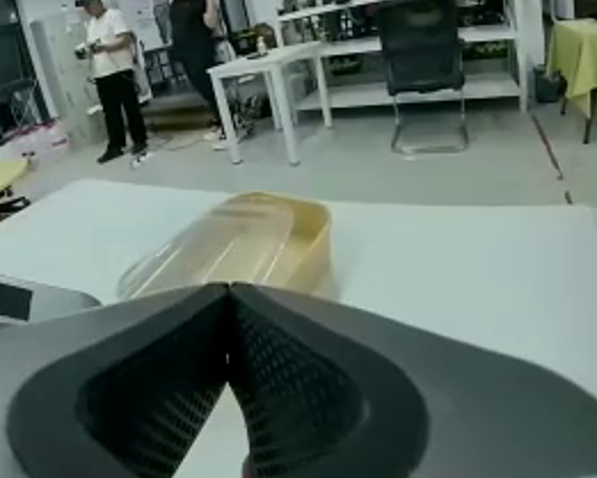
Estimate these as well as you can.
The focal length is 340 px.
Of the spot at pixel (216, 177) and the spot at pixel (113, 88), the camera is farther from the spot at pixel (113, 88).
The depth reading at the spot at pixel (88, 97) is 12.7 feet.
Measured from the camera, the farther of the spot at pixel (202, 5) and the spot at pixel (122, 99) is the spot at pixel (122, 99).
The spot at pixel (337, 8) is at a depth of 7.6 feet.
